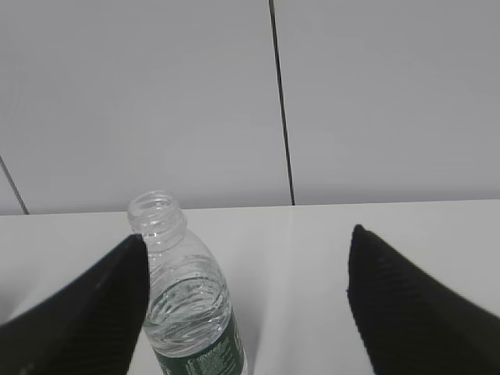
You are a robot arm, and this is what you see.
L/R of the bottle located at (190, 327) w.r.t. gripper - left
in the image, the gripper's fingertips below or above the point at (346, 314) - above
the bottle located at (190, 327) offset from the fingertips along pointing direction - 0.082 metres
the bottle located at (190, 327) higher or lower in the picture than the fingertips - lower
